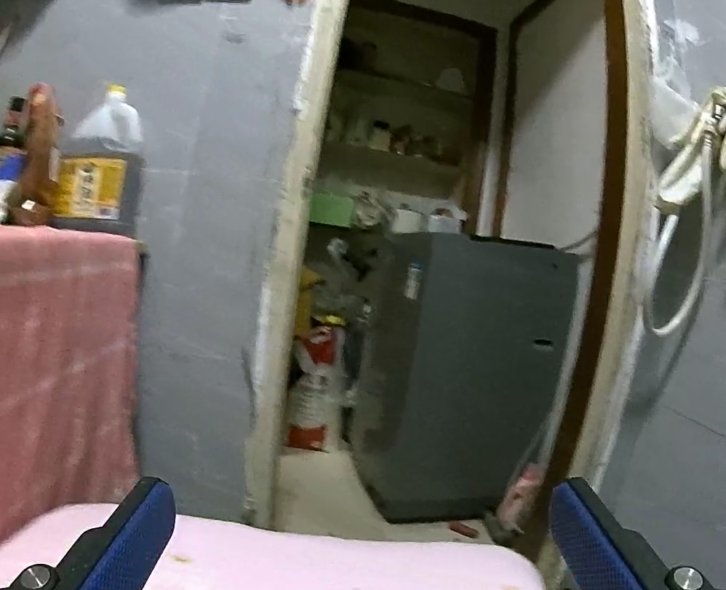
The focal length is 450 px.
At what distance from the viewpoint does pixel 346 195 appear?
196.9cm

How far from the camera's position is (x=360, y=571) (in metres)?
0.313

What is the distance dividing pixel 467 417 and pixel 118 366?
0.931 metres

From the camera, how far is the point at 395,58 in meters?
1.961

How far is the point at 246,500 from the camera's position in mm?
736

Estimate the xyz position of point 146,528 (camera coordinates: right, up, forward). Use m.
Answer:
(-0.050, -0.051, 0.082)

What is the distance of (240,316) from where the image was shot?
0.708 m

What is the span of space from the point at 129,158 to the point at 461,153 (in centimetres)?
173.0

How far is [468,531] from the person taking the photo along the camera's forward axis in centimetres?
118.0

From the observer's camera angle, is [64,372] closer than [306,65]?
Yes

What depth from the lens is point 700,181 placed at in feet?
2.188

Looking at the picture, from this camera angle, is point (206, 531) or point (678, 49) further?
point (678, 49)

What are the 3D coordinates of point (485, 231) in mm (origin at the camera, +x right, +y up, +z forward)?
(555, 296, 1971)

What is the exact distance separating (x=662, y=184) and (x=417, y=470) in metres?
0.961

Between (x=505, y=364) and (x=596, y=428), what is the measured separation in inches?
14.56

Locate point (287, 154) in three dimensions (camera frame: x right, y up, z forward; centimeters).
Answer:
(-12.1, 23.2, 70.0)

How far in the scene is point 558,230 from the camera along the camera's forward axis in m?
1.412

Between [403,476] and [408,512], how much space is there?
0.445ft

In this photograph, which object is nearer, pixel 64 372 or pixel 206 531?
pixel 206 531

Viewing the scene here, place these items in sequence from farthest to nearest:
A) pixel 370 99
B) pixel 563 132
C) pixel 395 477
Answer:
pixel 370 99
pixel 563 132
pixel 395 477

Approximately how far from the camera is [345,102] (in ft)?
6.391

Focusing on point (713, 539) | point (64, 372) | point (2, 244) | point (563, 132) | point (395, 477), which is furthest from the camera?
point (563, 132)

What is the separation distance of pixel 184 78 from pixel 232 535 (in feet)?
2.244
